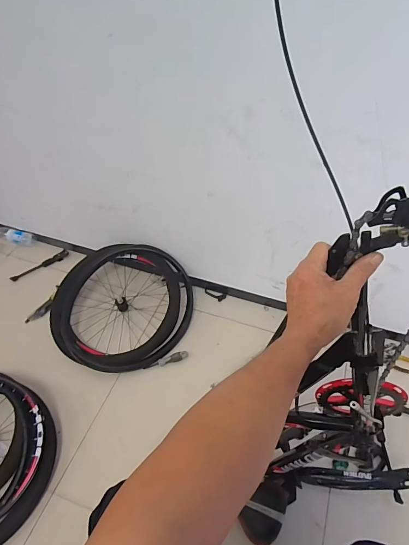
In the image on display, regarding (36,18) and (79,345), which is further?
(79,345)

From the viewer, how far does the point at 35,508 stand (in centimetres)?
93.9

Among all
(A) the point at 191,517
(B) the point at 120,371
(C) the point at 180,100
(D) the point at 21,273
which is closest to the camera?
(A) the point at 191,517

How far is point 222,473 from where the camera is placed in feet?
0.78

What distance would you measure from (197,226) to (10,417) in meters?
0.95

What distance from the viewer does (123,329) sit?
1.35m

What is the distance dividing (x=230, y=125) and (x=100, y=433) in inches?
41.90

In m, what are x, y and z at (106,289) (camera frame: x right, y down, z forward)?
(-0.426, 0.085, 1.473)

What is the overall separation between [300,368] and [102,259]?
1251 mm

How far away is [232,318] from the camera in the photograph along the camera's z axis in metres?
1.42

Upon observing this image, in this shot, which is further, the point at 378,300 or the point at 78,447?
the point at 378,300

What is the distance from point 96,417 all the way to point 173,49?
1.12m

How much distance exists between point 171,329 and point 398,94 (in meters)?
1.01

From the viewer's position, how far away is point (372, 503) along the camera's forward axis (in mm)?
936

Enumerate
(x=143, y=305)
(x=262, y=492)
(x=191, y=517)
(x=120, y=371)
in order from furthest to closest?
(x=143, y=305), (x=120, y=371), (x=262, y=492), (x=191, y=517)

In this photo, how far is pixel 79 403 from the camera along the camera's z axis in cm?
114.1

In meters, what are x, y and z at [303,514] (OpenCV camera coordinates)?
(0.295, 0.721, 0.906)

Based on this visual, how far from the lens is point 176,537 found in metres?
0.20

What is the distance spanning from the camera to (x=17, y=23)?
1.08m

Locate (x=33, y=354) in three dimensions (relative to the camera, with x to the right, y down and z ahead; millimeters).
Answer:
(-630, 308, 1227)

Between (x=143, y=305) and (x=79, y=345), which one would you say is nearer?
(x=79, y=345)

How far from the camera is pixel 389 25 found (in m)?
0.85

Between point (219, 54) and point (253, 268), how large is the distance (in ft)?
2.30
